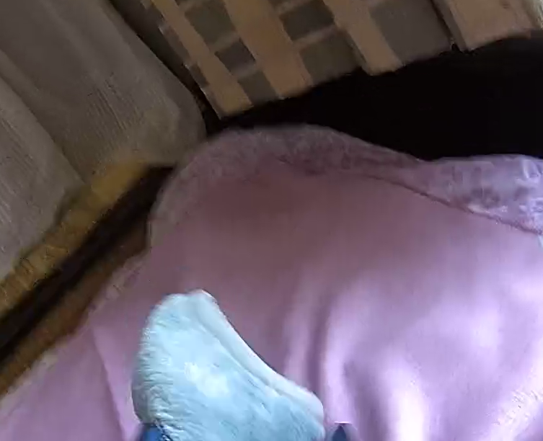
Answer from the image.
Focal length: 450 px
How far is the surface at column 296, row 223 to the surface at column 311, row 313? about 3.4 in
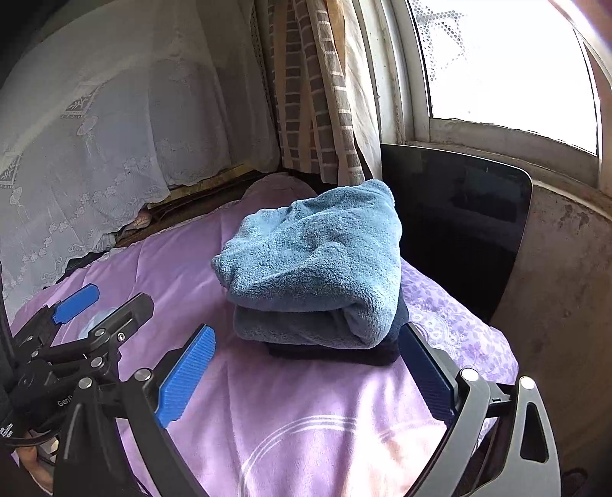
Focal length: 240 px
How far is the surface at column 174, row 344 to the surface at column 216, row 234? about 12.5 in
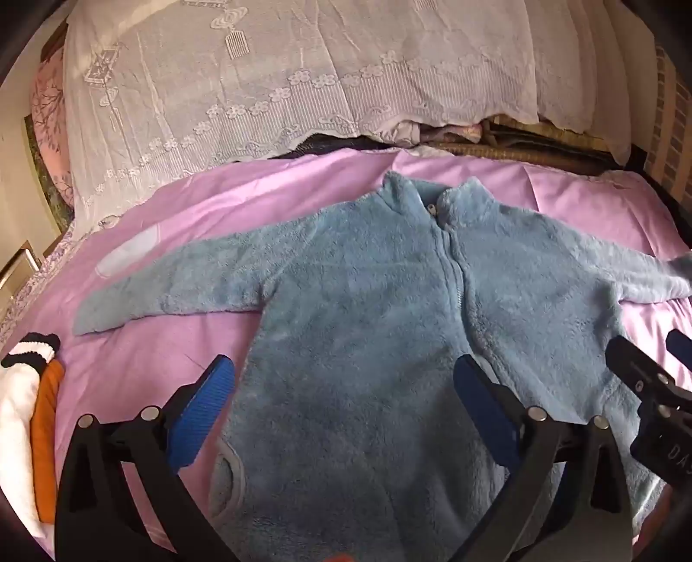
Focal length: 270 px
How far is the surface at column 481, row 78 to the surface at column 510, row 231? about 16.5 in
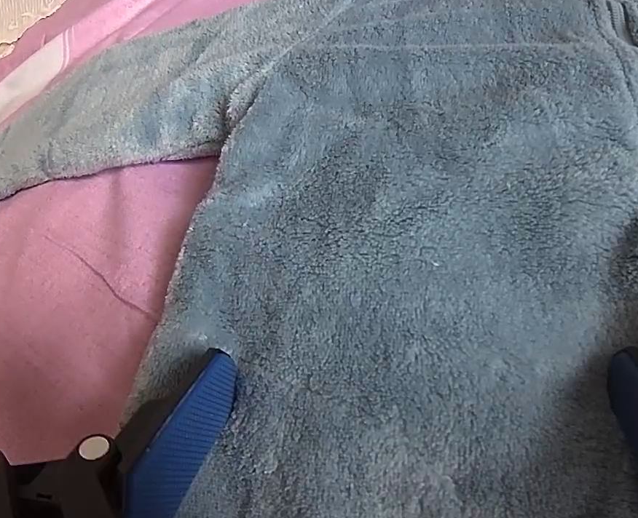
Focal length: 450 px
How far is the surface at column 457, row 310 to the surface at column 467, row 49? about 4.6 in
